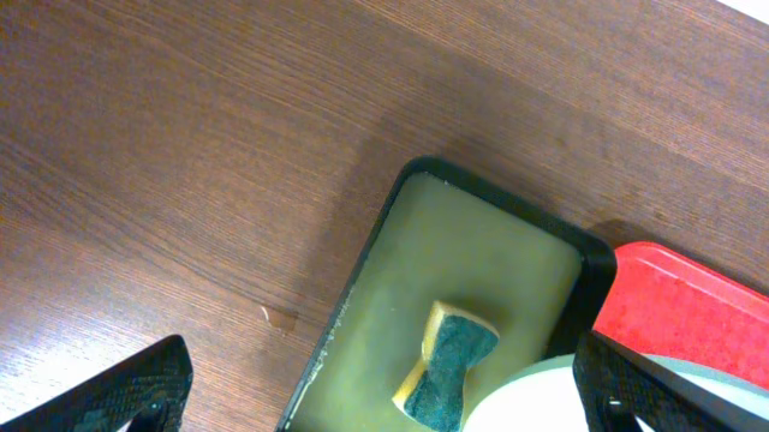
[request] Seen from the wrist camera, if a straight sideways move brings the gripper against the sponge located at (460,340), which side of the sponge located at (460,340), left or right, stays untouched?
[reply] right
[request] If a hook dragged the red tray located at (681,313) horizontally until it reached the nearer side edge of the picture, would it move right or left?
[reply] right
